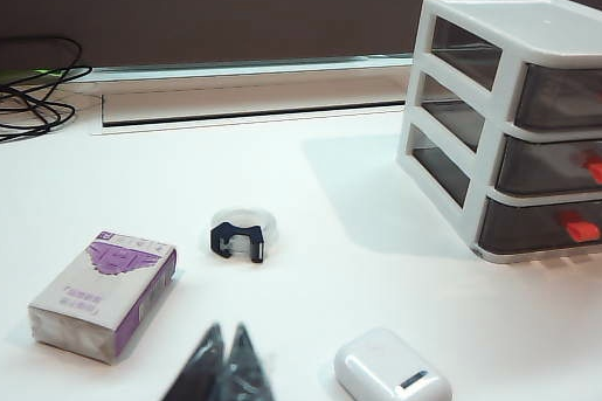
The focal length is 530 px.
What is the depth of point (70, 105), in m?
0.591
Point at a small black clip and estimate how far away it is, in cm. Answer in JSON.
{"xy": [221, 234], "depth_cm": 37.0}
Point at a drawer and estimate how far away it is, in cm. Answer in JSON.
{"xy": [556, 226], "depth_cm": 37.9}
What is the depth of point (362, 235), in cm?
40.4
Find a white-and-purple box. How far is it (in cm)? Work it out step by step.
Pixel: (91, 308)
Opposite edges: (61, 347), (138, 238)
Span in the image = sqrt((138 - 61)^2 + (347 - 238)^2) = 133 px
Real span: about 7.5 cm
Depth = focal length * real span / span in the image = 530 * 7.5 / 133 = 29.9 cm
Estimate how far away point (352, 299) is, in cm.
34.2
